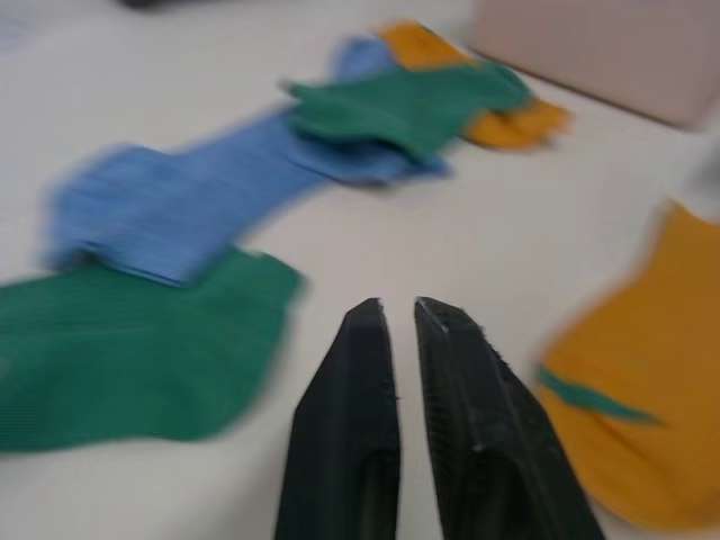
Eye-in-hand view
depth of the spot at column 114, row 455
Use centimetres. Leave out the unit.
13.3
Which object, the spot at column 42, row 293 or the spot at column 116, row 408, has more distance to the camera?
spot at column 42, row 293
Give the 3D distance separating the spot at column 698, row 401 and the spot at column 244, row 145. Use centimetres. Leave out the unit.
23.9
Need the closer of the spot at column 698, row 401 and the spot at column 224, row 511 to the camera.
spot at column 224, row 511
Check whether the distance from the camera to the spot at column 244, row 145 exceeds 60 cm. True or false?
false
